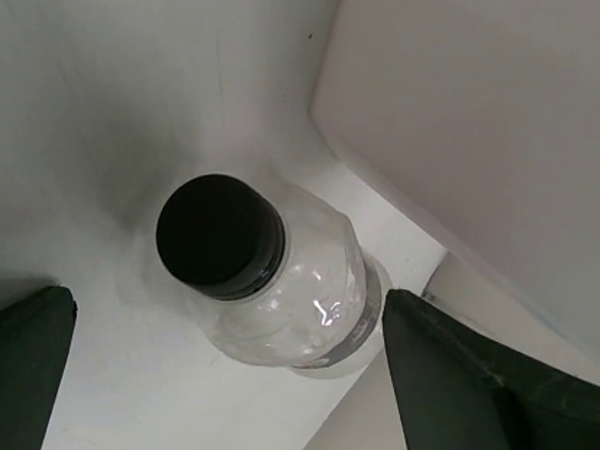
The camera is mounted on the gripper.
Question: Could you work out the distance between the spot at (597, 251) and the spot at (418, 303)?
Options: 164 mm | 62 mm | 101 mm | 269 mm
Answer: 62 mm

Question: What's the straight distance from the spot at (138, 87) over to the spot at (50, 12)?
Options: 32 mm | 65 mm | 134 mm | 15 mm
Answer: 32 mm

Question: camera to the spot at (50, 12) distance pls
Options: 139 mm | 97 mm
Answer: 97 mm

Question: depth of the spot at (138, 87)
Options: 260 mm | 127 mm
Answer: 127 mm

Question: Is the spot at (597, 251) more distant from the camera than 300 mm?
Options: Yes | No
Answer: No

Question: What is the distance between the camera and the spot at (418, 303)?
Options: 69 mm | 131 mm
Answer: 131 mm

